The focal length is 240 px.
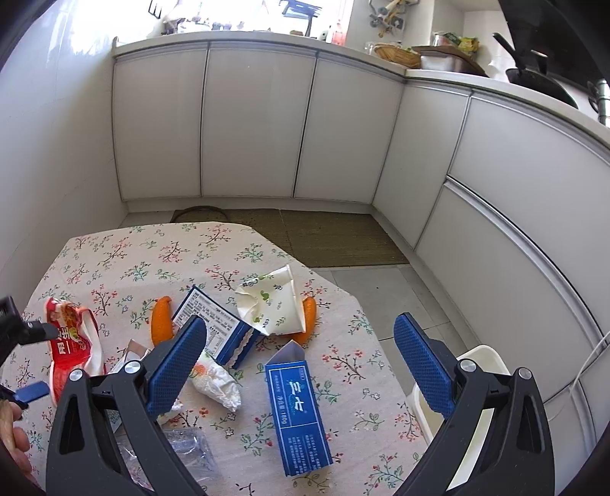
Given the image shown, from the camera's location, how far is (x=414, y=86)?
70.3cm

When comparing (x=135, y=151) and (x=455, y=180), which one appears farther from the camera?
(x=135, y=151)

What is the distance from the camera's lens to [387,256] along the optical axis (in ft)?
3.06

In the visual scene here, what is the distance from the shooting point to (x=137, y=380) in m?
0.06

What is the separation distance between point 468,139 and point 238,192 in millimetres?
898

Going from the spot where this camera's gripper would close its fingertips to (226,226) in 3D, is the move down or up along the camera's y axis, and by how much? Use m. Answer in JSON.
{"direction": "up", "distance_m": 0.090}

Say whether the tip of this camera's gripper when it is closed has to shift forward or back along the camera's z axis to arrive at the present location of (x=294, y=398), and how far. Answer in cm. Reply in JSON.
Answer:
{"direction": "forward", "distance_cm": 4.8}

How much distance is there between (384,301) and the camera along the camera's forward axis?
2.396ft

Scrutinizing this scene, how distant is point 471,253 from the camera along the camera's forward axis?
0.57 m

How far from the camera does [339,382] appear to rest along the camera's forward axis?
24.7cm

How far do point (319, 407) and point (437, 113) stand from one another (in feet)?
3.00

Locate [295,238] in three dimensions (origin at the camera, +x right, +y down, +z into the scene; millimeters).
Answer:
(-20, -55, 930)

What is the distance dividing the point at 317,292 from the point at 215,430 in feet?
0.81

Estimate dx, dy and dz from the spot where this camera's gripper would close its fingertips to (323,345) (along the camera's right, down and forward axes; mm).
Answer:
(28, 83, 157)

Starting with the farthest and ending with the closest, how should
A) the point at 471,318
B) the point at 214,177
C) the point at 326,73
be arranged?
the point at 214,177 > the point at 326,73 > the point at 471,318

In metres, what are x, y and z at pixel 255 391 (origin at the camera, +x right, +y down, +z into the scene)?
(-0.050, 0.153, 0.224)

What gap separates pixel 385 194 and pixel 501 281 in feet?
2.20

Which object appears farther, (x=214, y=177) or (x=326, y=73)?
(x=214, y=177)

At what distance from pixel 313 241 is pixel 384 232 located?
384 mm

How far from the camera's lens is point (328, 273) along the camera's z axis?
2.629ft

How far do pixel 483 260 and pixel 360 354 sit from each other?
521 millimetres

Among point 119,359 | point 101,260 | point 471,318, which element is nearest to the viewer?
point 119,359

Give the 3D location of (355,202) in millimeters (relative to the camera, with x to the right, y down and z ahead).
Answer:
(269, -246, 1108)

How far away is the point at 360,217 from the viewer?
3.768ft

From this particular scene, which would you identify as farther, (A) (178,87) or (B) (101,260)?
(A) (178,87)

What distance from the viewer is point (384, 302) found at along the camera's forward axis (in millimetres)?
727

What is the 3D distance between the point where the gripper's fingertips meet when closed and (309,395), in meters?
0.10
